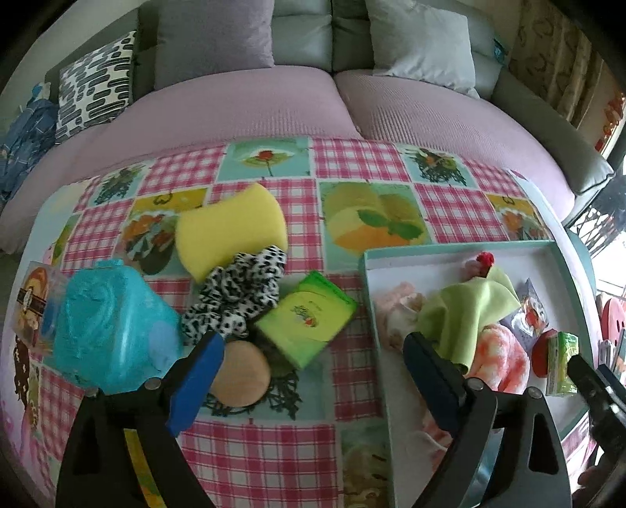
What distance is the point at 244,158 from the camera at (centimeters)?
28.1 cm
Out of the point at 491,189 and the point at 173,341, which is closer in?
The point at 173,341
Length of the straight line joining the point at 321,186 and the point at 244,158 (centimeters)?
11.3 cm
